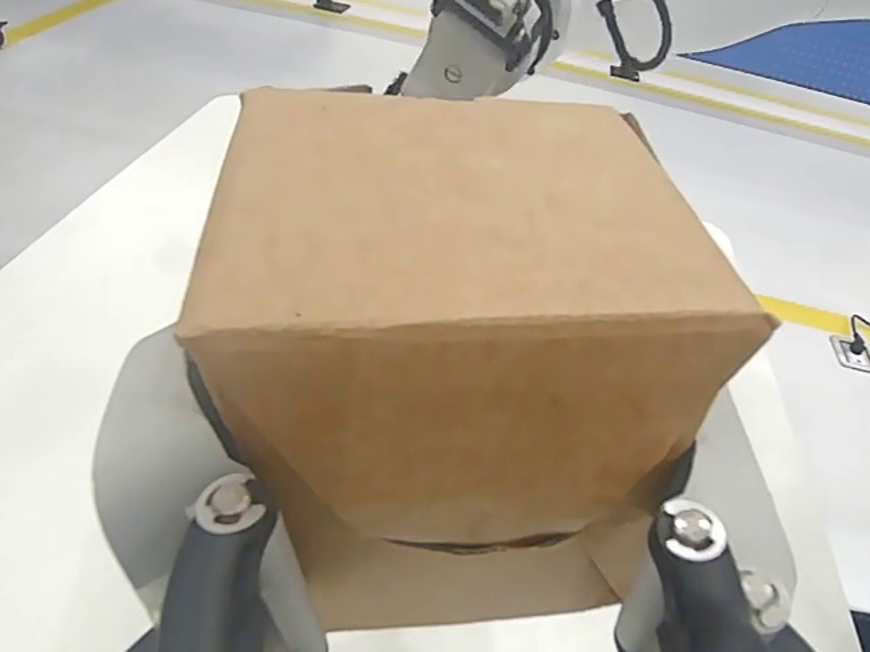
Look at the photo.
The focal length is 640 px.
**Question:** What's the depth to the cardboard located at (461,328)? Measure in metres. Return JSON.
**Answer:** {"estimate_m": 0.080}

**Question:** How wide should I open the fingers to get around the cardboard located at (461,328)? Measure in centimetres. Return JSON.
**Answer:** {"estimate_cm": 7.3}

